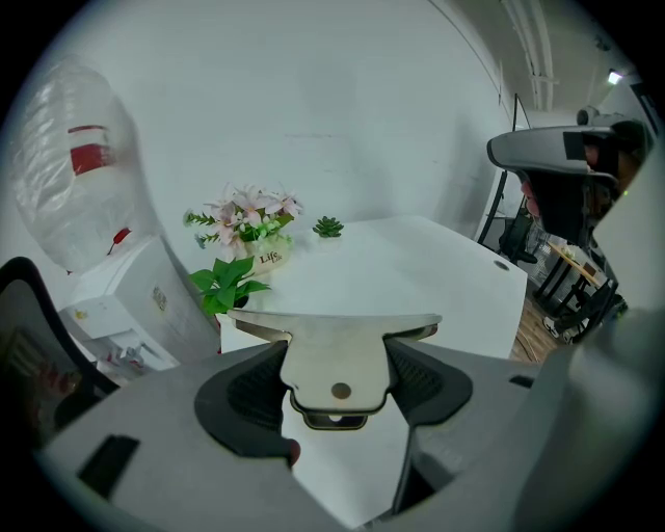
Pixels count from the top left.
Input: Point to a flat T-shaped metal plate. (Use N/A if it's out of view.)
Output: x=338, y=357
Input: Given 1.3 inches, is the point at x=246, y=371 nearer the camera than that? Answer yes or no.
Output: No.
